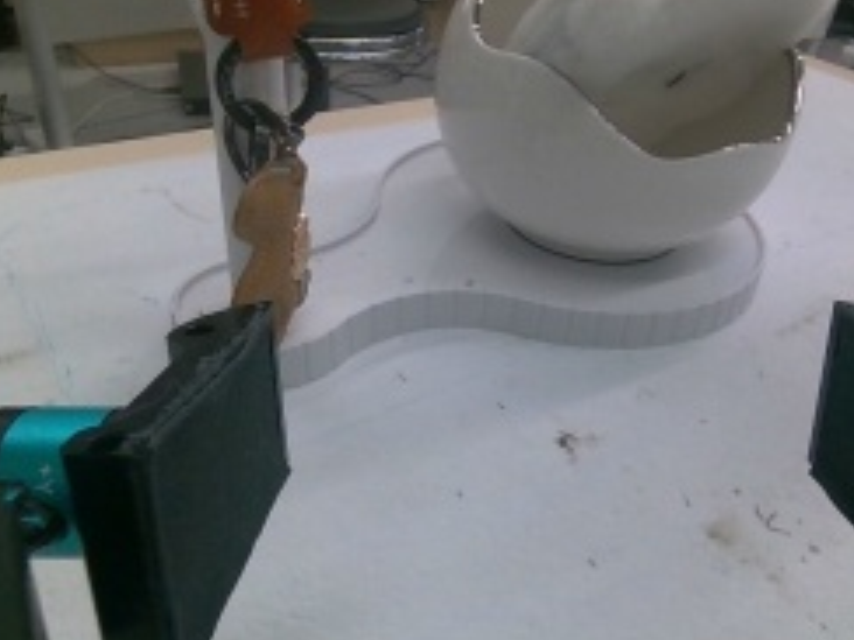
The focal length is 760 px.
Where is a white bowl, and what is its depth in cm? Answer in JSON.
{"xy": [610, 201], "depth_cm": 25.2}
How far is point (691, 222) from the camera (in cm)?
26.4
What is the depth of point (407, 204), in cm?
31.6
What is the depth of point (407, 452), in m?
0.218
